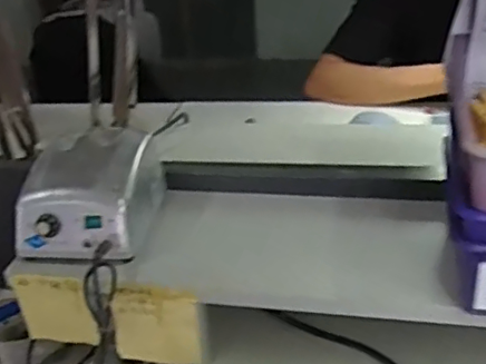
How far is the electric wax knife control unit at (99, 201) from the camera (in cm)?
57.6
